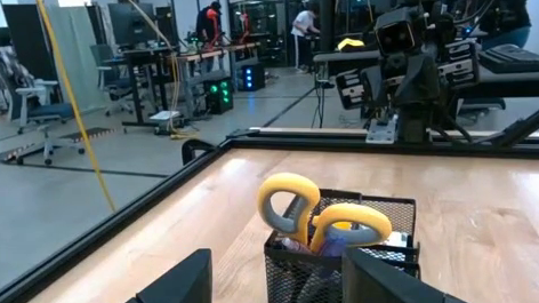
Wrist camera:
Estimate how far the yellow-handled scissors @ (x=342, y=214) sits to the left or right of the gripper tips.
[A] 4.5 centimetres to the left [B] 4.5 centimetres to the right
[B] 4.5 centimetres to the right
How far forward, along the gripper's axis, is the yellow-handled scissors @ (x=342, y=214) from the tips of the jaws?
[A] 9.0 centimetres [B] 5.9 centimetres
[A] 9.0 centimetres
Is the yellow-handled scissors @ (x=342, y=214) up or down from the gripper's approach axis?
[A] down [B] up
[A] down
